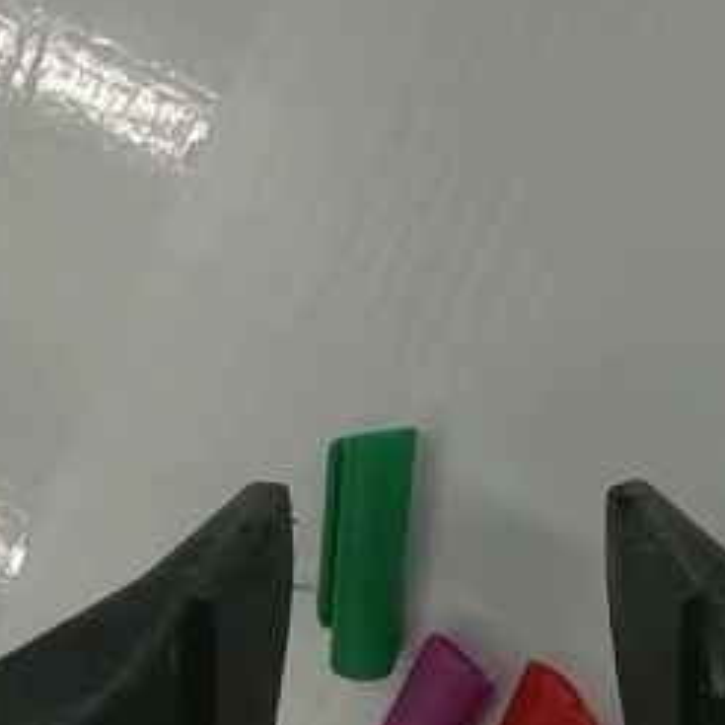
1. Which is nearer to bumping into the top border of the picture: the green cap at (371, 469) or the magenta cap at (439, 708)?
the green cap
2. After applying np.flipud to the image, which would appear higher, the magenta cap at (439, 708) or the green cap at (371, 469)?
the magenta cap
